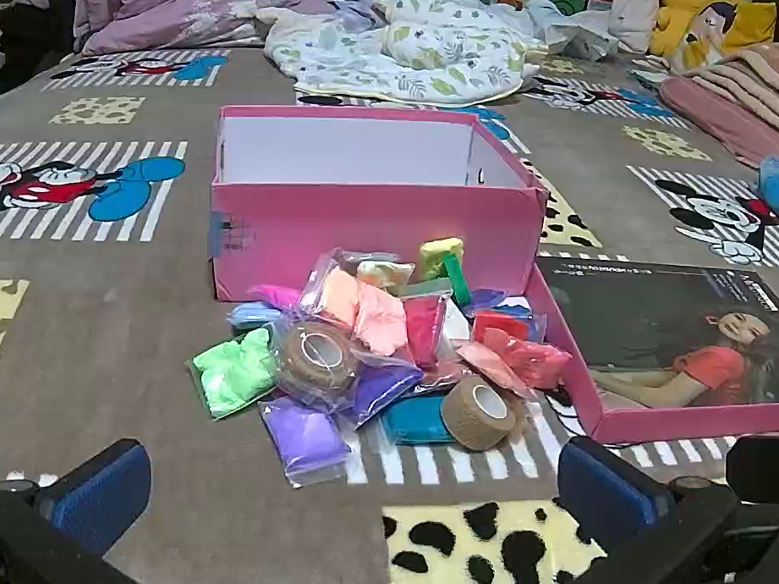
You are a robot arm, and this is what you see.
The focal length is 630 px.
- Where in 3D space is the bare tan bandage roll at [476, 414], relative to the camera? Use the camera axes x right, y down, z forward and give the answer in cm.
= (7.7, 7.8, 39.6)
